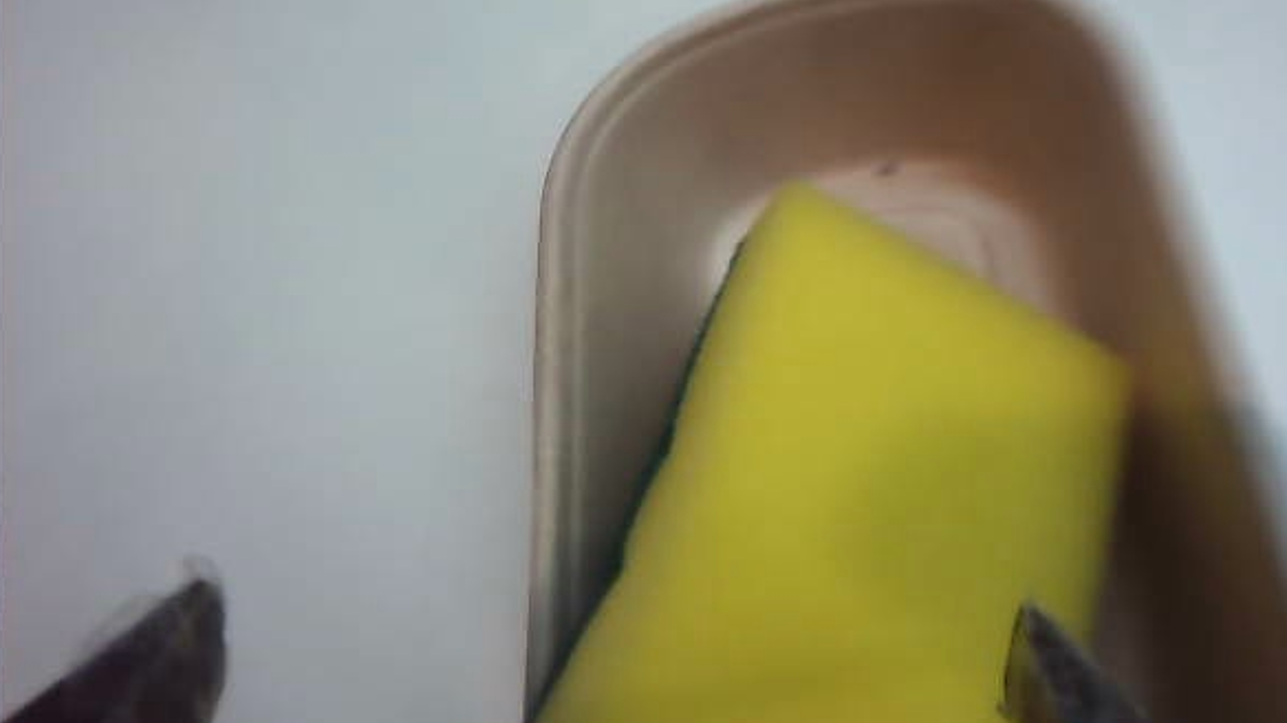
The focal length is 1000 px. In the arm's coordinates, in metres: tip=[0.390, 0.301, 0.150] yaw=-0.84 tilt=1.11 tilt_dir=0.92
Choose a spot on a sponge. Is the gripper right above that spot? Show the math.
Sponge: at (871, 490)
Spot straight below the gripper: (778, 675)
Error right in the image ≈ 0.013 m
Error up in the image ≈ 0.026 m
Image right, in the arm's axes = (cos(yaw), sin(yaw)) = (cos(-0.84), sin(-0.84)) = (0.667, -0.745)
Image up, in the arm's axes = (-sin(yaw), cos(yaw)) = (0.745, 0.667)
Move = error right * image right + error up * image up = 0.013 * (0.667, -0.745) + 0.026 * (0.745, 0.667) = (0.028, 0.008) m
New position = tip + move = (0.390, 0.301) + (0.028, 0.008) = (0.418, 0.309) m
Length of the move = sqrt(0.028^2 + 0.008^2) = 0.029 m
Lined up (within 0.02 m)? 0.029 >= 0.02, so no
